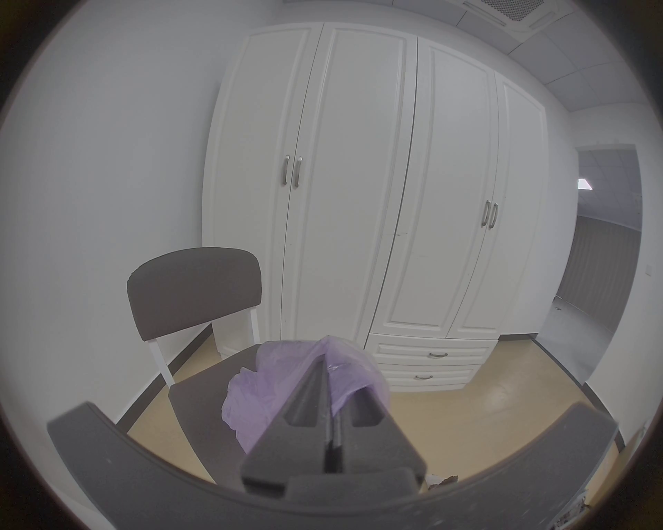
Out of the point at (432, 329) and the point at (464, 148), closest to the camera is the point at (464, 148).
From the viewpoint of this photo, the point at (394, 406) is eighty centimetres away.
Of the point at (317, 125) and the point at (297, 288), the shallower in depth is the point at (317, 125).
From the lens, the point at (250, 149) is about fifty-six centimetres away.
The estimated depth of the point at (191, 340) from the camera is eighty-nine centimetres.
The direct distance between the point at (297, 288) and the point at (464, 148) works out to eighty-seven centimetres.
